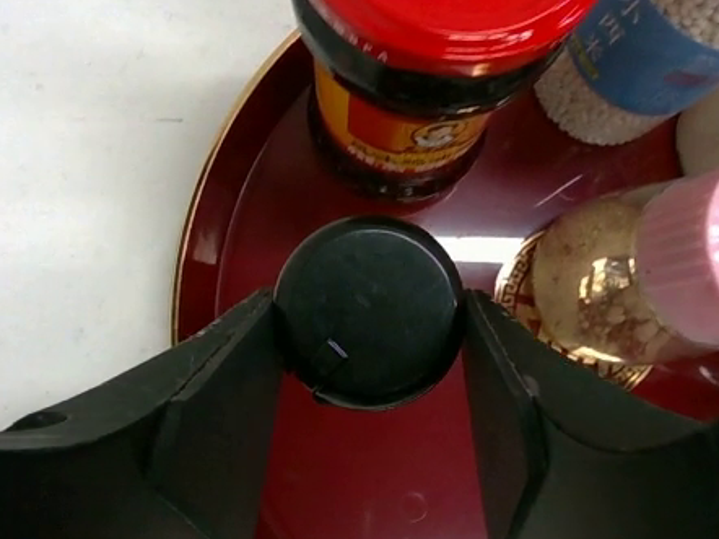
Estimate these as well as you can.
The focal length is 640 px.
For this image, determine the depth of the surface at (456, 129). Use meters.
0.164
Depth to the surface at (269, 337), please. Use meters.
0.132
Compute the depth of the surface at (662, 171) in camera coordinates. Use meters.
0.254
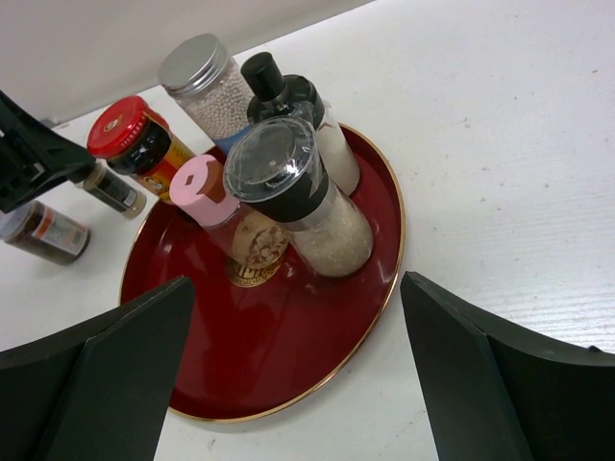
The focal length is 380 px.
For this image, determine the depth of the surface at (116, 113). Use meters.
0.332
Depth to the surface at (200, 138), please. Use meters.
0.506
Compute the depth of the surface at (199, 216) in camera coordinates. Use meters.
0.288
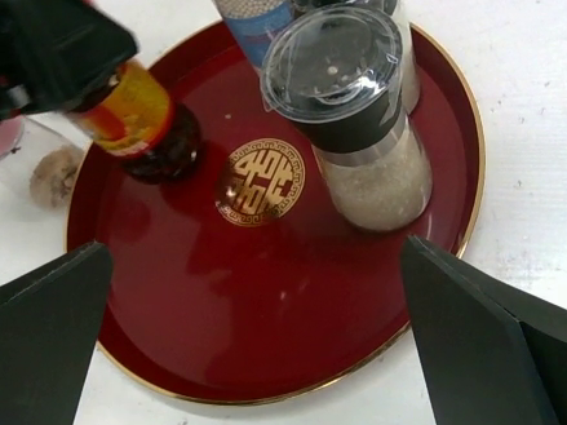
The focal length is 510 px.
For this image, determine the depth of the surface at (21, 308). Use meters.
0.097
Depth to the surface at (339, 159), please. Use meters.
0.247
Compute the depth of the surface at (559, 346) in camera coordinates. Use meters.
0.071
